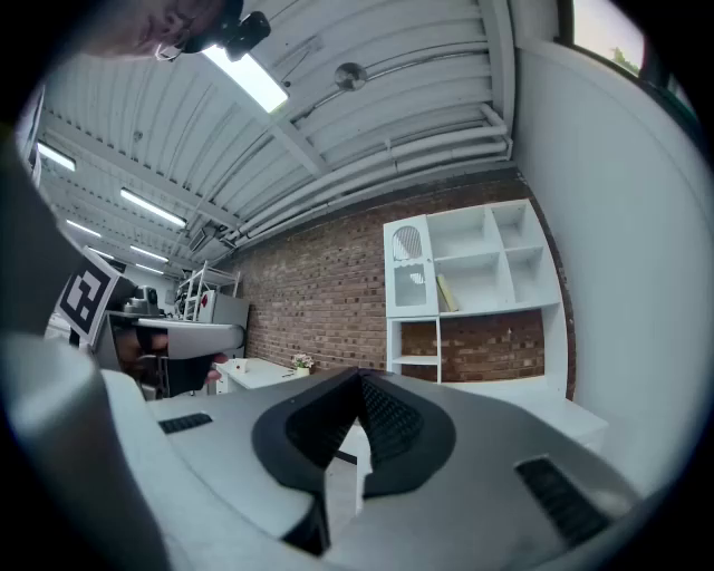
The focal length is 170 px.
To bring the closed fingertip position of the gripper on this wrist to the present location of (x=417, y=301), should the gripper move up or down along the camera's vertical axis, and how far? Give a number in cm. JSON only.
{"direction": "down", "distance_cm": 5.1}

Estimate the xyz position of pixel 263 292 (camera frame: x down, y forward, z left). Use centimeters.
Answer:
(12.9, 217.6, 132.3)

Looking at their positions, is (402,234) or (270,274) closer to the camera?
(402,234)

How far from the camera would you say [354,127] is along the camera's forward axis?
1280mm

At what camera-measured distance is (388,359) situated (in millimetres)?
925

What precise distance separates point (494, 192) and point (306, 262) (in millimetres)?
2053

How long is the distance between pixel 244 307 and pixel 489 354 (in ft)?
9.06

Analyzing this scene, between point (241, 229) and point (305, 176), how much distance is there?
1.27 metres

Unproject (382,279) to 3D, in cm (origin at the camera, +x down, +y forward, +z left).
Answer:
(-3.6, 143.2, -20.4)

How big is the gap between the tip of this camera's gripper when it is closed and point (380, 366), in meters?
1.29

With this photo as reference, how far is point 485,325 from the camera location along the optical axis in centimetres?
98.0

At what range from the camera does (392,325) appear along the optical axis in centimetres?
99.1

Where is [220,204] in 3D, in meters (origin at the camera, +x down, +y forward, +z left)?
(-1.309, 2.175, 2.284)

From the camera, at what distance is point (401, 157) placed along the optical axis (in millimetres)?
1288

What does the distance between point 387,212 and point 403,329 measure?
112.2 centimetres

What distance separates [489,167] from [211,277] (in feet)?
13.50

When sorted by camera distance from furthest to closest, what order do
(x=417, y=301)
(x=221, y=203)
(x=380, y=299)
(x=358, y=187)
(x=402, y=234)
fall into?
(x=221, y=203), (x=358, y=187), (x=380, y=299), (x=402, y=234), (x=417, y=301)

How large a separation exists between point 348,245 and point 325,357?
3.662 feet

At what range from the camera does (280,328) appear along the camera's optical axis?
1840 mm

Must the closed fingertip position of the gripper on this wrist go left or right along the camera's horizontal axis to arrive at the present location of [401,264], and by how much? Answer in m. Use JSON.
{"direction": "right", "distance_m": 0.275}

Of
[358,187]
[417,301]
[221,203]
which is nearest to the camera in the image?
[417,301]

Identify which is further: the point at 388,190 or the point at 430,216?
the point at 388,190

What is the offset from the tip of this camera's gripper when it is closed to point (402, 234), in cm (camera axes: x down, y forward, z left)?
(-38.3, 98.5, -30.3)

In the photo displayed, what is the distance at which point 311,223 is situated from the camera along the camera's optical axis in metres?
2.08

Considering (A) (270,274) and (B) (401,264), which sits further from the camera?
(A) (270,274)

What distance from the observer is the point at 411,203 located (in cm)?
149.8

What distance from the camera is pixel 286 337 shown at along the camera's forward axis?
1.77 m
